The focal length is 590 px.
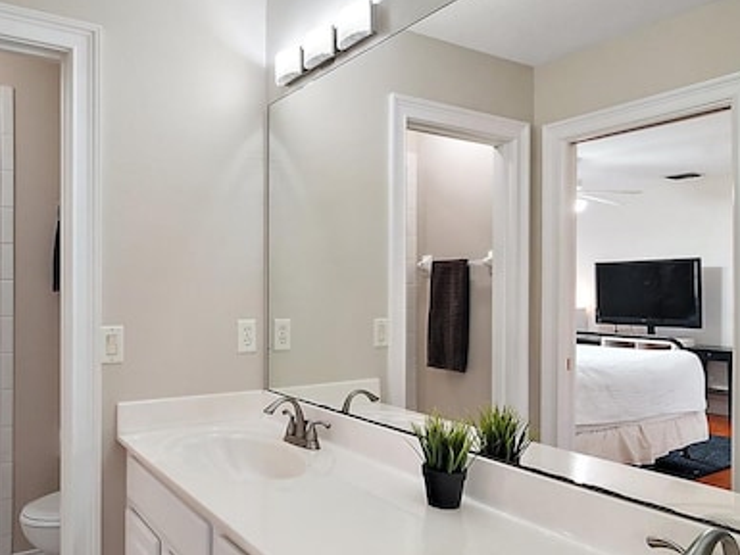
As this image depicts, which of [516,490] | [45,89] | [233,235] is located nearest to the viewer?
[516,490]

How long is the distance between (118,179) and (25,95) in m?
1.06

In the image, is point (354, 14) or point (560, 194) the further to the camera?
point (354, 14)

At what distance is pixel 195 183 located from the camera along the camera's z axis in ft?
6.54

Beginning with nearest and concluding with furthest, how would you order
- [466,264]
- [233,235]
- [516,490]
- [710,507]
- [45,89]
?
[710,507] < [516,490] < [466,264] < [233,235] < [45,89]

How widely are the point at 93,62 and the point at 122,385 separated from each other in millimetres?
1037

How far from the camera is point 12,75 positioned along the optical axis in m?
2.41

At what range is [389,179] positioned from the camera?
5.86 ft

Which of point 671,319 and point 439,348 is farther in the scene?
point 439,348

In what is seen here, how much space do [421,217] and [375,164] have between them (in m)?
0.26

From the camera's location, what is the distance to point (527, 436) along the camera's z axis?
1.36 meters

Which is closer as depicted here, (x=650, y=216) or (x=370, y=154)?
(x=650, y=216)

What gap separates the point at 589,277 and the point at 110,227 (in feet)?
4.52

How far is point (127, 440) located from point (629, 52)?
1619 millimetres

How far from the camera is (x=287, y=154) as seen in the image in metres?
2.11

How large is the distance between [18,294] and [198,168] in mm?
1102

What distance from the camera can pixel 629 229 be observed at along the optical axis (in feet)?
4.04

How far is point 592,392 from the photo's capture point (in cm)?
130

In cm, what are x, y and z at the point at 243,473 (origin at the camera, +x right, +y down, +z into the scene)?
(-40, 61, 178)

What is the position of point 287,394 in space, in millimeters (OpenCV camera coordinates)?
(-301, 421, 2073)

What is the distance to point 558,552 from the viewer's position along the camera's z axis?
3.68 ft

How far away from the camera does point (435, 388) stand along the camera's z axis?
1607 millimetres

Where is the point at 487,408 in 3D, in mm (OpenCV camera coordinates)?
(270, 314, 1454)
